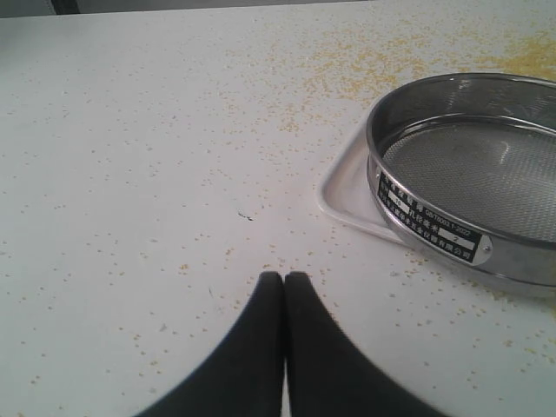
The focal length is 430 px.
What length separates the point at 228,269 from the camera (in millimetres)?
292

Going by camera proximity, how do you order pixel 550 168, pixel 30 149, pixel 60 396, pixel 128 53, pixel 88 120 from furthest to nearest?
pixel 128 53 > pixel 88 120 > pixel 30 149 > pixel 550 168 > pixel 60 396

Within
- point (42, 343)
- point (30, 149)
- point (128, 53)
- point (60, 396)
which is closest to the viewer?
point (60, 396)

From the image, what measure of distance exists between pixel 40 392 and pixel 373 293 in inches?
7.87

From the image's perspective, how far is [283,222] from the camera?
323mm

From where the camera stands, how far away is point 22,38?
1.984 feet

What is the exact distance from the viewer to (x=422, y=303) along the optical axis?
10.49 inches

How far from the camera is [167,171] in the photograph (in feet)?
1.23

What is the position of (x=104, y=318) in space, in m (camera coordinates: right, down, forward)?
(-0.107, 0.080, 0.268)

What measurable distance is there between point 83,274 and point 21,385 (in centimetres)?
7.5

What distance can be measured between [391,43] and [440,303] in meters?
0.37

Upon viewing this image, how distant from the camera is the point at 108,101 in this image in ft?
1.53

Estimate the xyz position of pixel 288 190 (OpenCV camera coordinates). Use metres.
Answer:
(0.010, 0.001, 0.348)

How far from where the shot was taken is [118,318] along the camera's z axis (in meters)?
0.27

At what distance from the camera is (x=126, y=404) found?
22.9cm

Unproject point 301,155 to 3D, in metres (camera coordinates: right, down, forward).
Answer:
(0.023, -0.031, 0.381)

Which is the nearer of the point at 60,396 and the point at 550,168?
the point at 60,396

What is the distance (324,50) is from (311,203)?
10.51 inches

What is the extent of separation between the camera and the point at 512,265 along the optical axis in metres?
0.24

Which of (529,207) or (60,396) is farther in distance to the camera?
(529,207)

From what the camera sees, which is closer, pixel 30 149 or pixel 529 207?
pixel 529 207

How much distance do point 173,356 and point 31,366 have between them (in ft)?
0.27

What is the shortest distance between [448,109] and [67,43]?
49.6 centimetres
